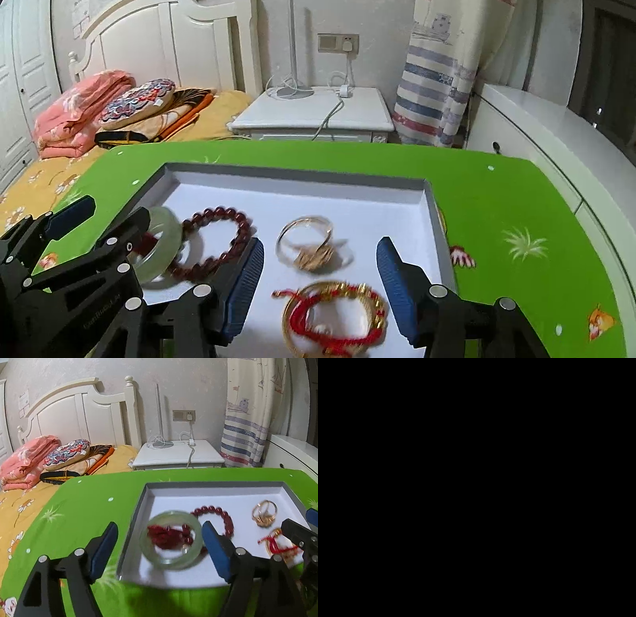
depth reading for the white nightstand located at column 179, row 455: 31.6 inches.
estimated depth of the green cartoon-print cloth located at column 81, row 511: 9.4 inches.
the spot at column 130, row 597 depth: 4.5 inches.
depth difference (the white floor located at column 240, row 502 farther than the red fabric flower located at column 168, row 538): 2.9 inches.
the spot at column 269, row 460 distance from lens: 20.9 inches.
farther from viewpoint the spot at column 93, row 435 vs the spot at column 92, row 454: The spot at column 93, row 435.
